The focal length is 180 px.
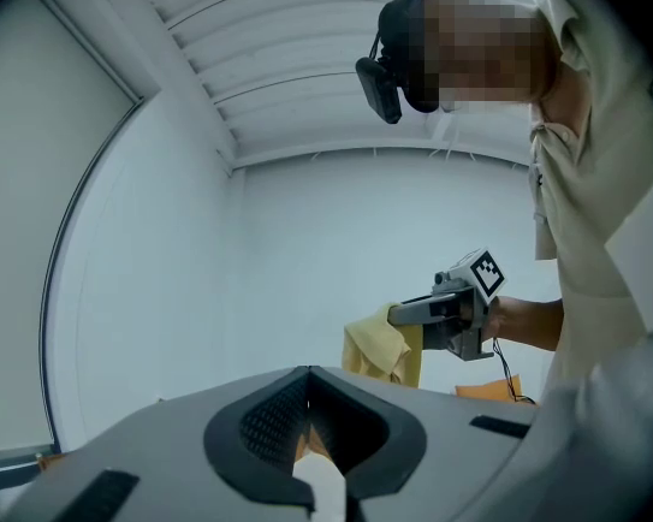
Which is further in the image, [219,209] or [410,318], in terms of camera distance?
[219,209]

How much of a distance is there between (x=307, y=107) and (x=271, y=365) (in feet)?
7.006

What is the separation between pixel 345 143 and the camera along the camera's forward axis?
1537mm

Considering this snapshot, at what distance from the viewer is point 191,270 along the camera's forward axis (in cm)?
102.7

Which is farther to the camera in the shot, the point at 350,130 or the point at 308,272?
the point at 350,130

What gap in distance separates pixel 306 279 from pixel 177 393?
1145mm

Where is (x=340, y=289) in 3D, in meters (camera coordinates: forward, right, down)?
(1.282, 0.105, 0.201)

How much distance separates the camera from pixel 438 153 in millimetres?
1613

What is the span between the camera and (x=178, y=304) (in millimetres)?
871

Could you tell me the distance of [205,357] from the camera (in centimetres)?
99.3

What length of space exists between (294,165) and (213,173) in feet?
2.527

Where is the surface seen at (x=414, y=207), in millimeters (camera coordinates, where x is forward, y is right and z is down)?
(1452, 743, -455)

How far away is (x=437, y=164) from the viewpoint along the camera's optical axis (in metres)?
1.576

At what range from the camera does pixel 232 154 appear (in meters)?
1.517

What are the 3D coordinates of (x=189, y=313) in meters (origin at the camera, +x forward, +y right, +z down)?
(0.946, -0.884, 0.333)

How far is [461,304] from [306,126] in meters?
1.910

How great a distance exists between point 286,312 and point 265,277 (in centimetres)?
32.4

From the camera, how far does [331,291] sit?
127.9 cm

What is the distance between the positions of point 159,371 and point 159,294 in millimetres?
432

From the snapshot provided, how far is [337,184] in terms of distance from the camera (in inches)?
61.58

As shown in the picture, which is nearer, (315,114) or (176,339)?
(176,339)

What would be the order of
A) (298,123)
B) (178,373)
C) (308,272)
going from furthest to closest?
(298,123)
(308,272)
(178,373)

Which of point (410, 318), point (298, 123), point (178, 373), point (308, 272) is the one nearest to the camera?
point (410, 318)
